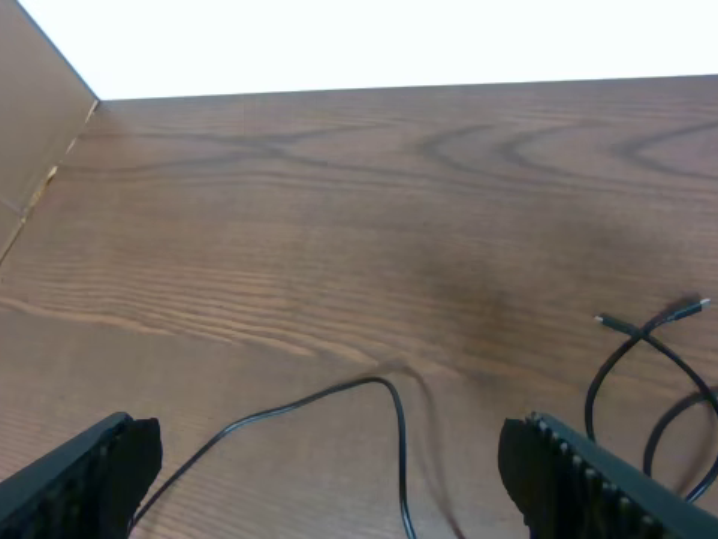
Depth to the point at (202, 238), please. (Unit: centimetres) 54.7
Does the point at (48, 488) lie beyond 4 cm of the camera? Yes.
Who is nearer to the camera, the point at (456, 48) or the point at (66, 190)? point at (456, 48)
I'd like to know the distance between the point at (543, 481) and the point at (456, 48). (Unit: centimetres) 54.0
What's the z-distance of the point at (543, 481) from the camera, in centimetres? 8.7
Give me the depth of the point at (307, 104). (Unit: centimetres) 61.9
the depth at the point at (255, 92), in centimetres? 65.3
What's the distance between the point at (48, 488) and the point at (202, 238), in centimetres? 50.7
